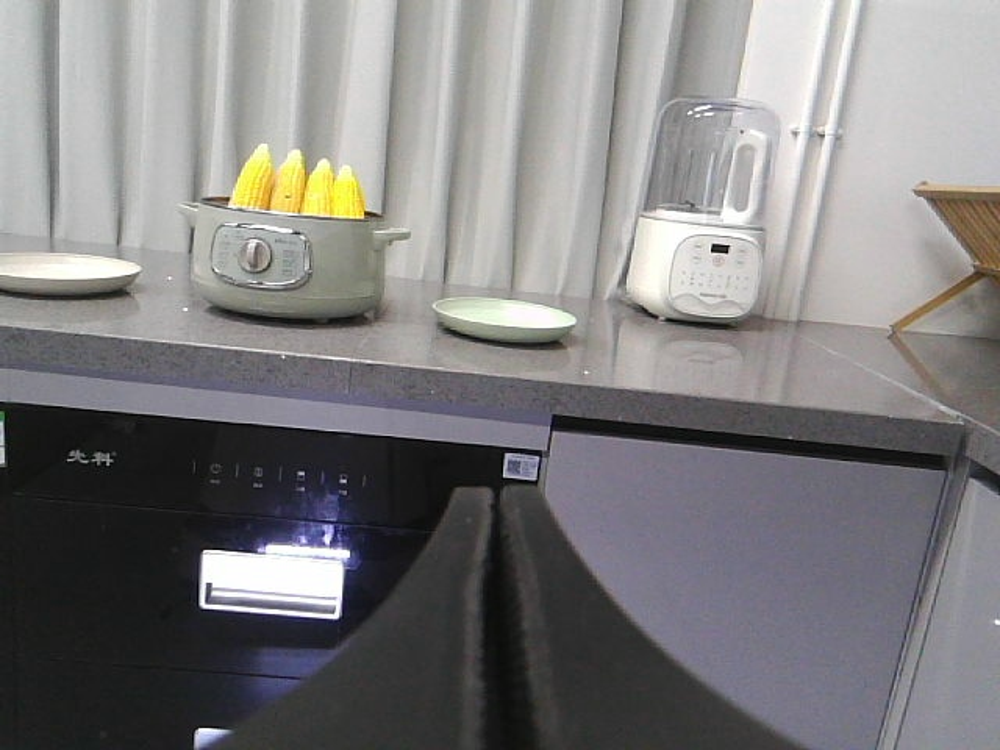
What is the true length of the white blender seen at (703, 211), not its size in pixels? 0.36 meters, roughly.
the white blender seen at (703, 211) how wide My estimate is 0.21 meters.
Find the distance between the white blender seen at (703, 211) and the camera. The depth is 1.31 meters.
